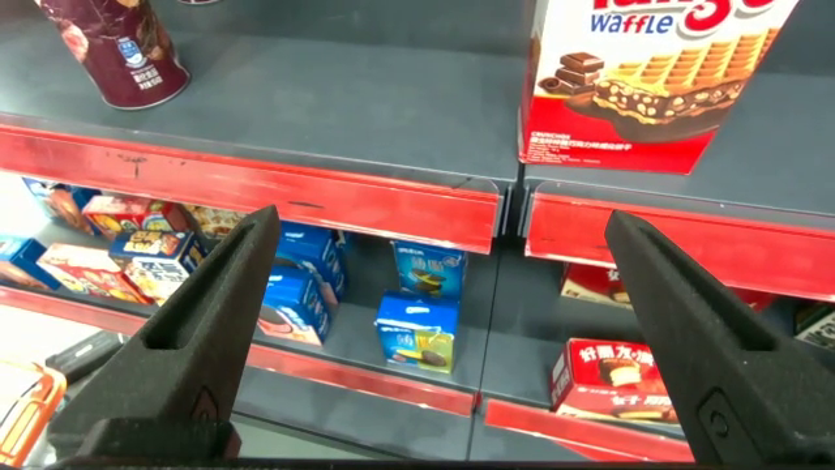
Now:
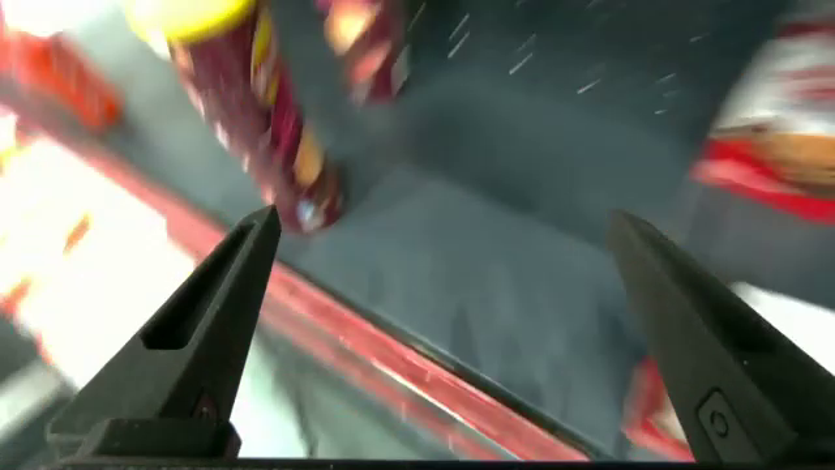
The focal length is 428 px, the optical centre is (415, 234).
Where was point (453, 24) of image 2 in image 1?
out of view
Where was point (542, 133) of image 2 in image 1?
out of view
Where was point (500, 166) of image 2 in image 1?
[349, 19]
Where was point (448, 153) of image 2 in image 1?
[294, 20]
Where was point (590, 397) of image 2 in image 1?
[481, 147]
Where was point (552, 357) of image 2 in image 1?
[436, 129]
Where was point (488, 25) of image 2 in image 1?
out of view
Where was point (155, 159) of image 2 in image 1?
out of view
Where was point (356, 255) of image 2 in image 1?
[207, 109]
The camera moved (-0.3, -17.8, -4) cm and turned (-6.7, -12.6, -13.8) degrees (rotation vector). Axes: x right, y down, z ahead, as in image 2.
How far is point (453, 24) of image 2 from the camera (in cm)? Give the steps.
Match in image 1: out of view, so can't triangulate
Depth ≈ 52.6 cm
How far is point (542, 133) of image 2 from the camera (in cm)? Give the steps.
Match in image 1: out of view, so can't triangulate
Depth ≈ 42.1 cm
